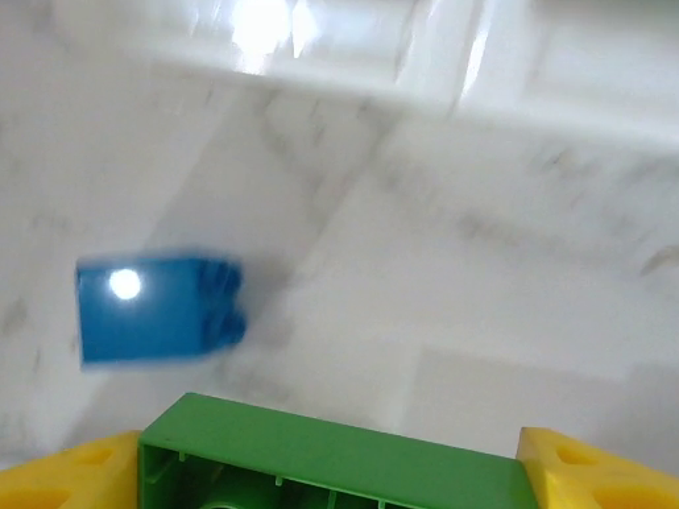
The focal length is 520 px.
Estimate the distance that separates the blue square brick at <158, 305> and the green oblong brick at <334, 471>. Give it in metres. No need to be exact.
about 0.09 m
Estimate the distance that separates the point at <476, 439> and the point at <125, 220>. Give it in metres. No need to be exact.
about 0.14 m
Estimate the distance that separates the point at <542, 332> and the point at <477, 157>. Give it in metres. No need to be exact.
about 0.06 m
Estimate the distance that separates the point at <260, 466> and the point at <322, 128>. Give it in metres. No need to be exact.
about 0.12 m
